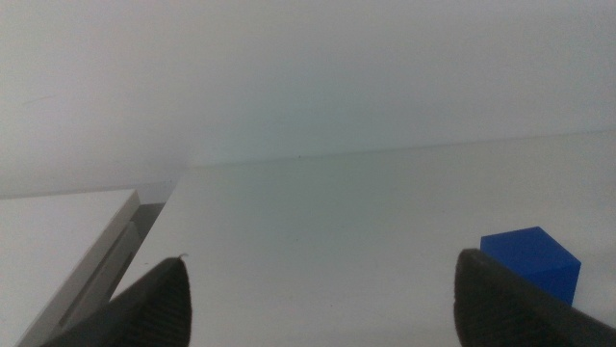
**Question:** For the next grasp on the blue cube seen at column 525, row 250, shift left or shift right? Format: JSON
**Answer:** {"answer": "right"}

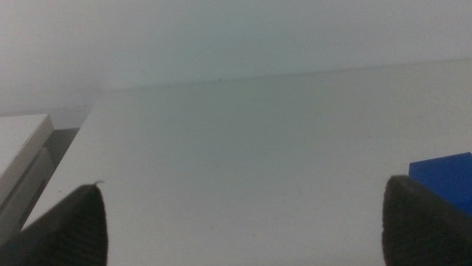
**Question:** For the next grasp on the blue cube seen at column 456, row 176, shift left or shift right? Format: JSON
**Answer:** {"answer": "right"}

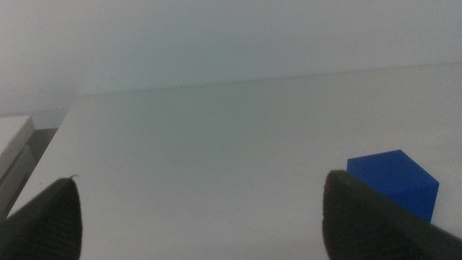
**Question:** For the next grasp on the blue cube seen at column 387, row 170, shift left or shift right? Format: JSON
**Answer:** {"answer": "right"}

